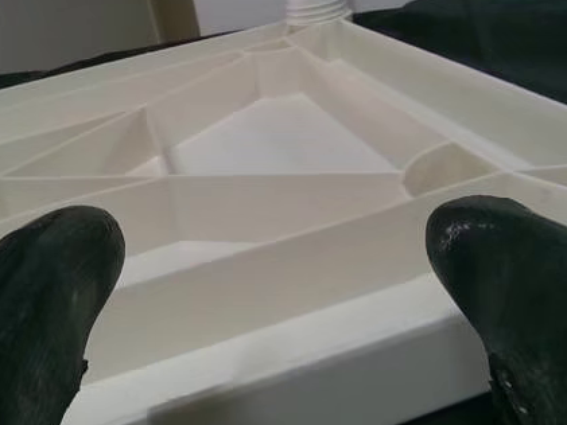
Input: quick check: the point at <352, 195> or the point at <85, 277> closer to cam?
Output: the point at <85, 277>
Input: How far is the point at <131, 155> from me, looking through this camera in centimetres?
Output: ~28.3cm
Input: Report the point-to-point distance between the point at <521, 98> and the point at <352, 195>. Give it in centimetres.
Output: ~7.4cm
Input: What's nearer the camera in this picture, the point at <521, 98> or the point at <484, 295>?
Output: the point at <484, 295>
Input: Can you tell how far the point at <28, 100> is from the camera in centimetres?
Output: ~32.4cm
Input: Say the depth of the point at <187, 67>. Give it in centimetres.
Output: ~31.6cm
